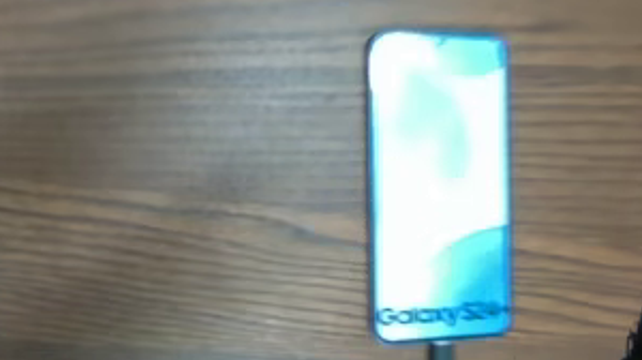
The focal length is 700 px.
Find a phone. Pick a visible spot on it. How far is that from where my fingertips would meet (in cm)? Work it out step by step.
Where the fingertips would meet: at (309, 331), depth ≈ 9.5 cm
Phone: at (435, 71), depth ≈ 36.3 cm
Forward = object depth - fingertip depth = 36.3 - 9.5 = 26.8 cm
Right of the fingertips ≈ 6.3 cm
Down from the fingertips ≈ -4.1 cm
Straight-line distance = sqrt(forward^2 + right^2 + down^2) = sqrt(26.8^2 + 6.3^2 + (-4.1)^2) = 27.8 cm
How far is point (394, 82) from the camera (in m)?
0.359
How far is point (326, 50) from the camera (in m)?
0.360
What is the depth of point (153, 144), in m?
0.338
